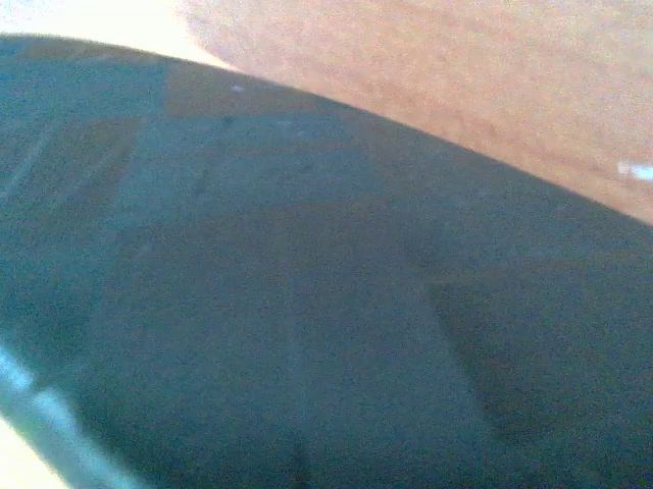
point (286,421) z-depth = 5.9 cm
distance between point (488,115) and point (286,421) = 6.8 cm
distance camera to point (342,71) = 9.3 cm
3D distance between point (294,55) and point (108,39) = 7.6 cm
